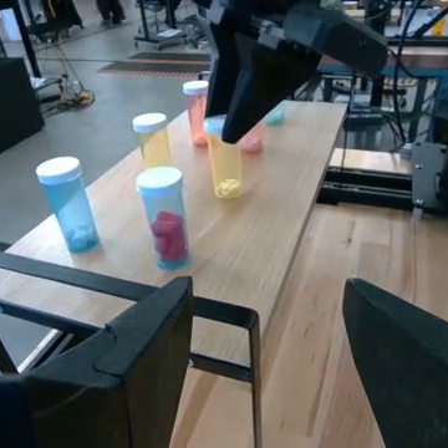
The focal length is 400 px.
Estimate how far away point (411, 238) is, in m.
0.50
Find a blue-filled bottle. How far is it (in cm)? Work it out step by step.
Position in the image: (69, 204)
Edges: (56, 159), (79, 252)
Apparent size = √((79 − 56)² + (252 − 159)²) = 96 px
Actual size ≈ 6.4 cm
Distance = focal length × actual size / apparent size = 400 × 6.4 / 96 = 26.7 cm
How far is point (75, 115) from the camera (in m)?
3.32
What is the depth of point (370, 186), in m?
0.60
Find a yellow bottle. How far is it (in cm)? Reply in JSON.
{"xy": [225, 168], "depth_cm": 30.9}
